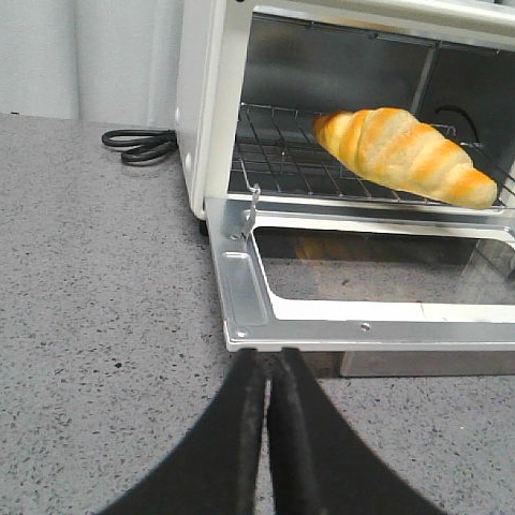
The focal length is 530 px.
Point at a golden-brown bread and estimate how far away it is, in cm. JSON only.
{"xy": [395, 150], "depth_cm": 38.5}
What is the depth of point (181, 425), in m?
0.271
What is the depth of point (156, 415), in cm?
27.4
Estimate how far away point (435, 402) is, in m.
0.316
